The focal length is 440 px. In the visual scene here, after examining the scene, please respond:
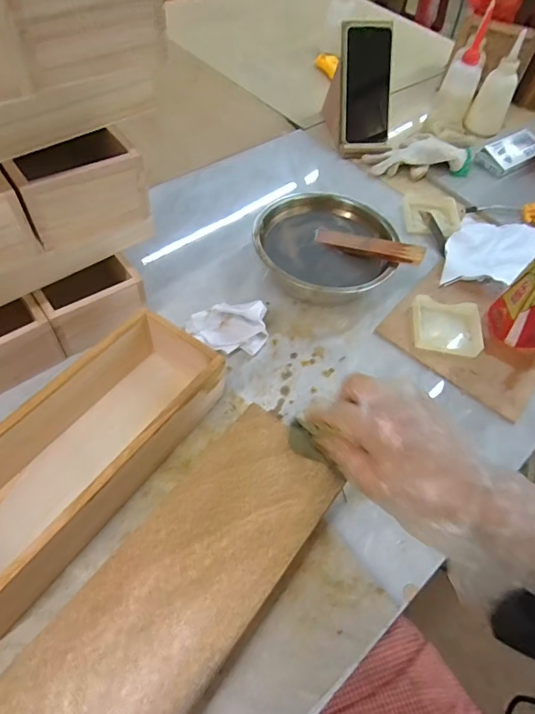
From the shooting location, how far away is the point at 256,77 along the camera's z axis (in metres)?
0.891

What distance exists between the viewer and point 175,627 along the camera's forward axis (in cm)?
28.1

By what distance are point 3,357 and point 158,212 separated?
0.986 feet

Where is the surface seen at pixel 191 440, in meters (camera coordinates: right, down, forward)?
(-0.072, 0.080, 0.421)

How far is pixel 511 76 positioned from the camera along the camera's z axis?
2.496 ft

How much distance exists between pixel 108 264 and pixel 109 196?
0.436ft

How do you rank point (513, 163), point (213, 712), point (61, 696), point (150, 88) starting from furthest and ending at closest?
point (513, 163)
point (150, 88)
point (213, 712)
point (61, 696)

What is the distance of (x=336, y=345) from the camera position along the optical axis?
0.516 metres

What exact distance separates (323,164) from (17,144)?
1.640 ft

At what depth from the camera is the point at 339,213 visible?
56.4 cm

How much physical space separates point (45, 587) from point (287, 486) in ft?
0.666

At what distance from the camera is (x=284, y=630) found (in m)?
0.341

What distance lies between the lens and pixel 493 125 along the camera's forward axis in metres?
0.831

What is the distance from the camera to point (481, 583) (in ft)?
0.845

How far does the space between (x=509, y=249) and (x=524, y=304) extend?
167mm

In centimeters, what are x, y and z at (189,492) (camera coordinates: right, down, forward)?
(-5.9, 10.2, 33.1)

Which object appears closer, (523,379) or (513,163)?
(523,379)

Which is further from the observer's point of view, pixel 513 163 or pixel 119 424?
pixel 513 163

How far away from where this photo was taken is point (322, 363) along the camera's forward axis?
19.70 inches

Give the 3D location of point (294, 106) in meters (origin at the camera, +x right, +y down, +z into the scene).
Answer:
(0.052, -0.483, 0.851)

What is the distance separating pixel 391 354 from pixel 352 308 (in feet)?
0.265

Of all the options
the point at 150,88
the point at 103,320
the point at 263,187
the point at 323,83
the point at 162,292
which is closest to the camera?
the point at 150,88

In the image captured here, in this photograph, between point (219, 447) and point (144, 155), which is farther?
point (144, 155)
